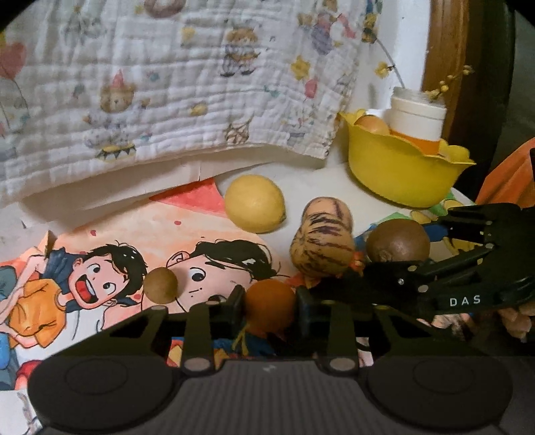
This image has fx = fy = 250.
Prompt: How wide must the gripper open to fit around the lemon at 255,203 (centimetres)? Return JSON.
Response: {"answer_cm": 5.7}

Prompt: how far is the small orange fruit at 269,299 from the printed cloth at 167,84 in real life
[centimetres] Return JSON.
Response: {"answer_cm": 18.8}

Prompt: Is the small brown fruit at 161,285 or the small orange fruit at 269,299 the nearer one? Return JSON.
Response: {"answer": "small orange fruit"}

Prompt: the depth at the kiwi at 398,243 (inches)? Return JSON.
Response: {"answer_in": 7.2}

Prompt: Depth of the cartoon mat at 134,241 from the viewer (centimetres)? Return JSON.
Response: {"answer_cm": 21.7}

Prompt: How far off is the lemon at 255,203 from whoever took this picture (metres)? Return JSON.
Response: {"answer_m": 0.223}

